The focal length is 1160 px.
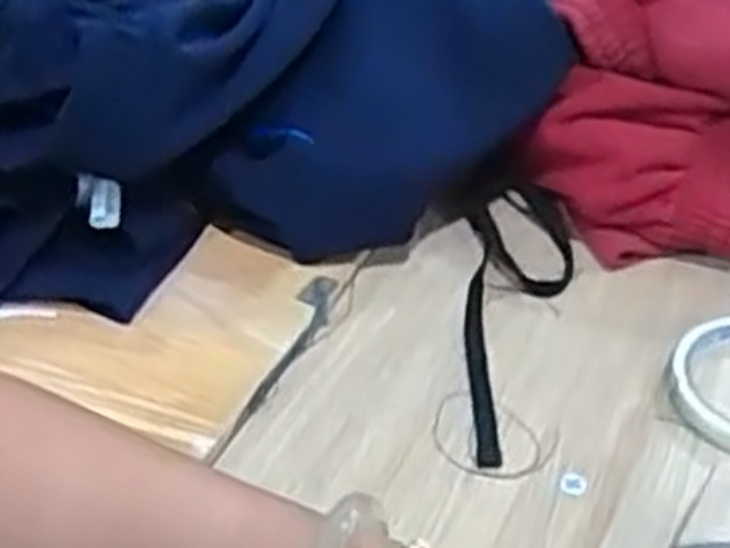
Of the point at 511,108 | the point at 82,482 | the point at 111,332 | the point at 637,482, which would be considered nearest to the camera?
the point at 82,482

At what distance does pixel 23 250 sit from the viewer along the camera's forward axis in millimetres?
638

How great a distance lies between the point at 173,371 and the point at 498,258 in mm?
197

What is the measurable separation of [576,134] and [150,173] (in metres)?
0.24

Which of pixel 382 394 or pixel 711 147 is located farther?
pixel 711 147

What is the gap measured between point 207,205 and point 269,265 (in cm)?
4.8

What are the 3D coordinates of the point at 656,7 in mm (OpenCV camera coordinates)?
(170, -156, 663)

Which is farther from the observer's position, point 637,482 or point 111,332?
point 111,332

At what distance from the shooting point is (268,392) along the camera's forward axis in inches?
23.56

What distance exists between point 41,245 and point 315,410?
0.576 ft

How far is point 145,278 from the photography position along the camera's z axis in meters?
0.64

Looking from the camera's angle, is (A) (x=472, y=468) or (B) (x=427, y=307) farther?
(B) (x=427, y=307)

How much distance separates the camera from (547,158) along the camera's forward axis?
2.256ft

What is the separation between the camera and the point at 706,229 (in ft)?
2.16

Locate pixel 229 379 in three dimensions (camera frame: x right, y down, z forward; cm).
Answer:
(-6.9, 5.4, 60.6)

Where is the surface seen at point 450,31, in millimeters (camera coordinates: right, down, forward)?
(53, -150, 714)

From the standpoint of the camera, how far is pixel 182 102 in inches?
25.08

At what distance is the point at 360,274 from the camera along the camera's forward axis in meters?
0.68

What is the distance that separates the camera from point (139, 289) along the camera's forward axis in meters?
0.64

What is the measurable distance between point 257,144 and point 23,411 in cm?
28.6

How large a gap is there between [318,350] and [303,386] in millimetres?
22

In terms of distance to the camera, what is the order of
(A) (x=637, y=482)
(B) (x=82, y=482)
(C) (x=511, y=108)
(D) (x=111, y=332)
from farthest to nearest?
(C) (x=511, y=108) → (D) (x=111, y=332) → (A) (x=637, y=482) → (B) (x=82, y=482)

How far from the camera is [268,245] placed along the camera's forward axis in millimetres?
676
